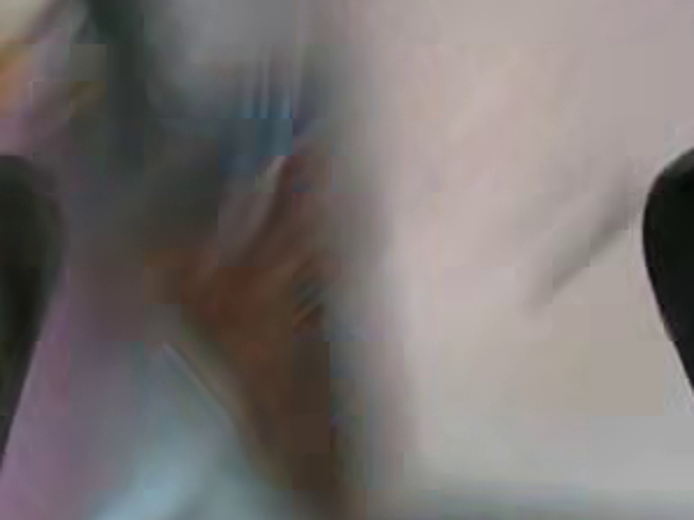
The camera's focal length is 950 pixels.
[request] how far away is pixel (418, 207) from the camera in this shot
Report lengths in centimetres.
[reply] 41.5 cm
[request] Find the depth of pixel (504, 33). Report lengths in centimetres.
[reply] 34.5 cm
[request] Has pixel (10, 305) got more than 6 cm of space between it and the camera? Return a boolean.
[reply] True
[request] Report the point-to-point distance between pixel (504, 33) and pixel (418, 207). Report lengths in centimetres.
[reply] 9.6 cm
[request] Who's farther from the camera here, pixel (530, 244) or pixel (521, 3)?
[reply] Pixel (530, 244)
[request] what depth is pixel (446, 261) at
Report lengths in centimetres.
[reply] 43.5 cm
